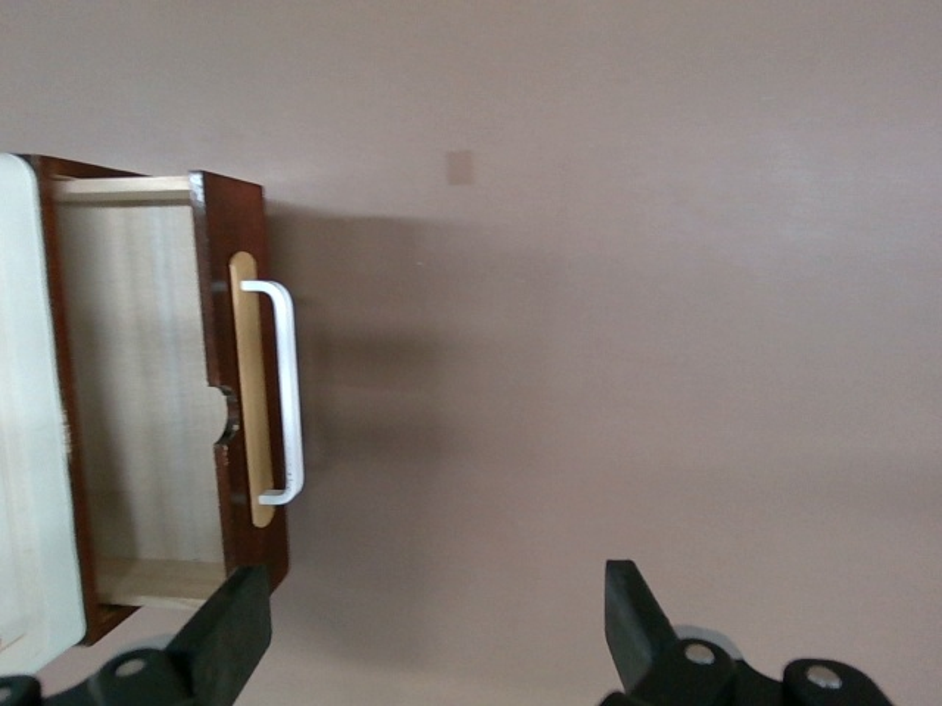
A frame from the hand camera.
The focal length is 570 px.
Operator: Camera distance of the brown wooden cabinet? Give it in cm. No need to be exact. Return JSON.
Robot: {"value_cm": 45}
